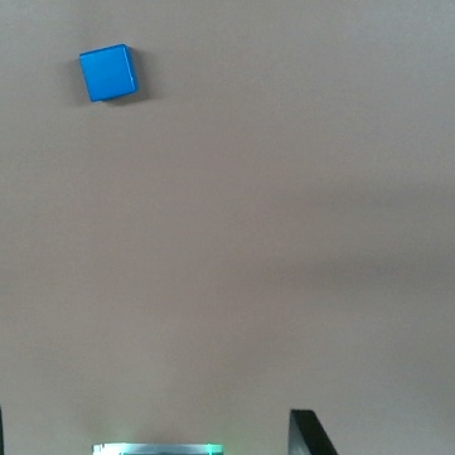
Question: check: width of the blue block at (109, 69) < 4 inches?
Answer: yes

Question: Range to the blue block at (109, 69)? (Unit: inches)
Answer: 20 inches

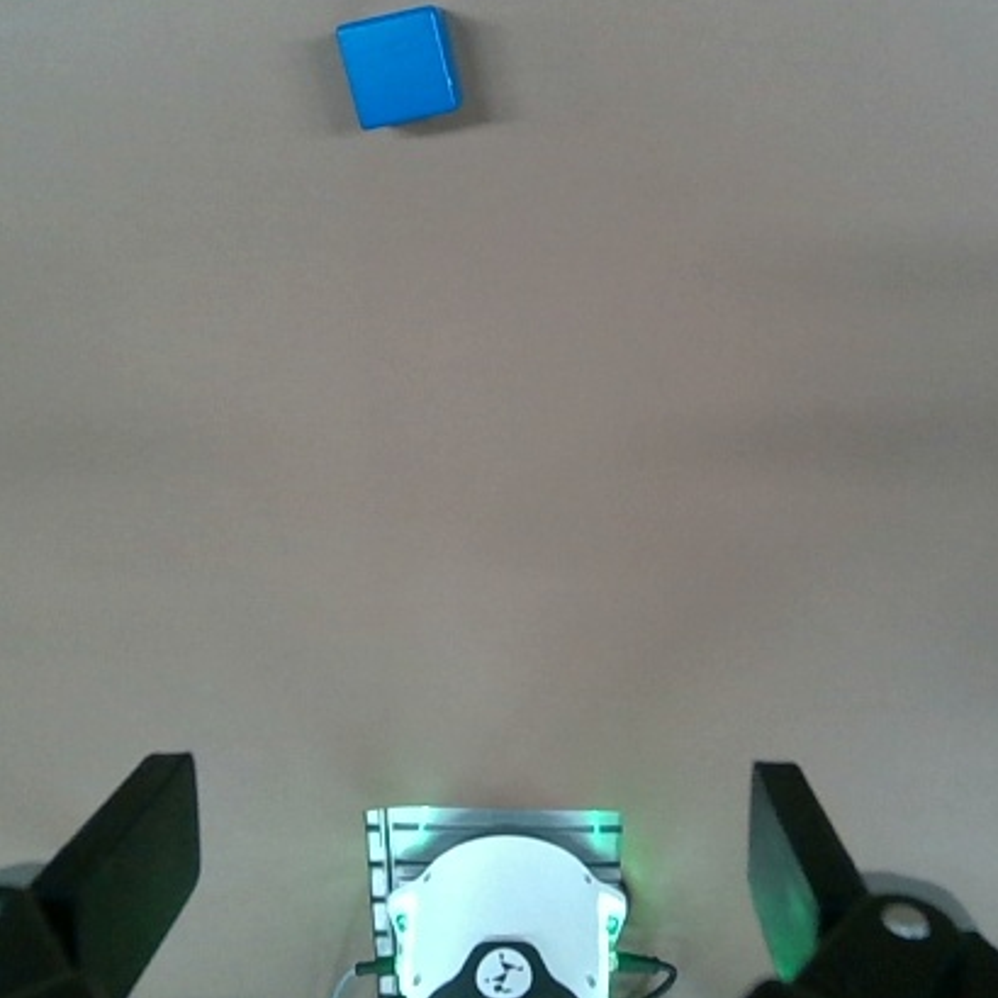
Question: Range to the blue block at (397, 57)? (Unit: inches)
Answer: 18 inches

